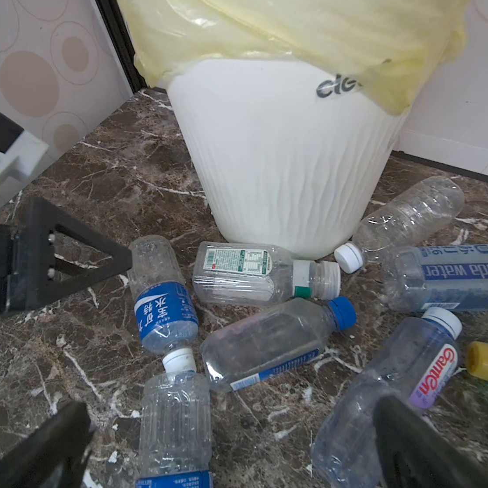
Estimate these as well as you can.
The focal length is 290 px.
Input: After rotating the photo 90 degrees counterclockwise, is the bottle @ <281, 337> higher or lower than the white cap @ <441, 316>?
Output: Lower
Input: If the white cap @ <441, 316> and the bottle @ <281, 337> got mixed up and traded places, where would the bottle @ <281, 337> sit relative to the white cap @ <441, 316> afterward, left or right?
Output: Right
